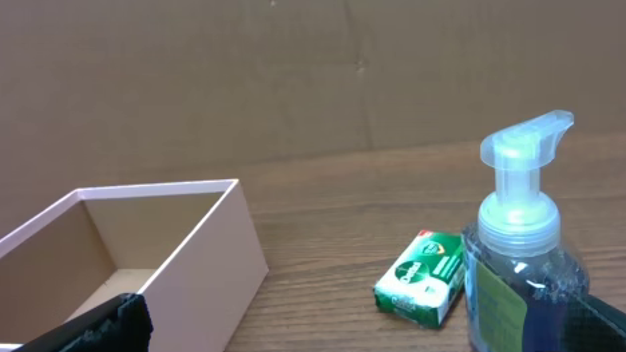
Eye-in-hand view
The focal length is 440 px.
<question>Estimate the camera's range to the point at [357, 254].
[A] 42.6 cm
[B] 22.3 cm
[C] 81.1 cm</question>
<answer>[A] 42.6 cm</answer>
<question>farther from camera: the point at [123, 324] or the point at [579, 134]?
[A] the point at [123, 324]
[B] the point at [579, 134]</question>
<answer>[B] the point at [579, 134]</answer>
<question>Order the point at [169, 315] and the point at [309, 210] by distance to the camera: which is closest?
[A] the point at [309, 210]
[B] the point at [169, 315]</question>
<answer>[B] the point at [169, 315]</answer>
